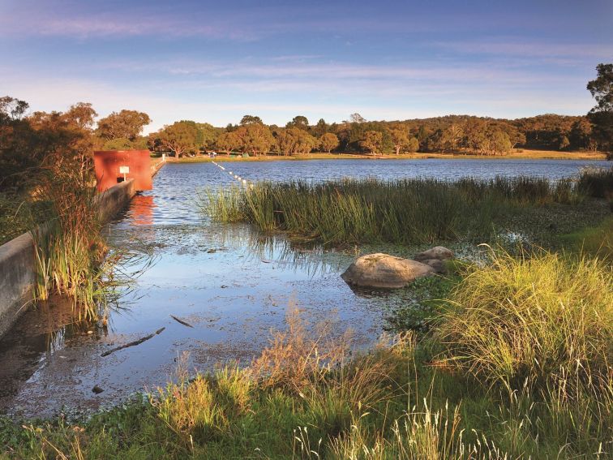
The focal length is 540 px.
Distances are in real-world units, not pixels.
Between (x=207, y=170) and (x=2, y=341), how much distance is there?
172 ft

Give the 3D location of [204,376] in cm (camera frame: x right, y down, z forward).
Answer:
(-75, 109, 396)

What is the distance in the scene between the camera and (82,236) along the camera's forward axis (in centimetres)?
696

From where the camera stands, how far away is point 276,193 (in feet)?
48.8

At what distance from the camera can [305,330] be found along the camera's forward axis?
18.6ft

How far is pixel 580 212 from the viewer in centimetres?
1627

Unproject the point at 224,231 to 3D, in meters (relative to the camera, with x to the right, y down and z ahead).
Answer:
(-2.07, 0.04, 13.49)

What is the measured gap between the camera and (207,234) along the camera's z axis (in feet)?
42.6

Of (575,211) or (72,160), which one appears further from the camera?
(575,211)

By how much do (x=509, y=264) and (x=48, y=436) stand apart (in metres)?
4.27

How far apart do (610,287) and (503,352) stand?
196 centimetres

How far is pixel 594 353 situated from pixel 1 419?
4.25m

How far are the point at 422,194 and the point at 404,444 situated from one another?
10.7m

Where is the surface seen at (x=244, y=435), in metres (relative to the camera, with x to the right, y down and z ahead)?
(-0.37, 1.23, 3.22)

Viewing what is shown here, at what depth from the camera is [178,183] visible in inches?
1385

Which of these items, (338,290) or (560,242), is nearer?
(338,290)

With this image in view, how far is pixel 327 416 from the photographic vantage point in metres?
3.28

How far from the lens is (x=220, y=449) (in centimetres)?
316

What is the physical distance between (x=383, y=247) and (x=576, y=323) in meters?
6.96

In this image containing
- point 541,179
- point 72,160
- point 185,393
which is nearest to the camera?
point 185,393

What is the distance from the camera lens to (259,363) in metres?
4.13

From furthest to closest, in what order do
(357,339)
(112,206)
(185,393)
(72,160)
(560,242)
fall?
(112,206), (560,242), (72,160), (357,339), (185,393)

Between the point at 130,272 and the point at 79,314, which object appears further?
the point at 130,272
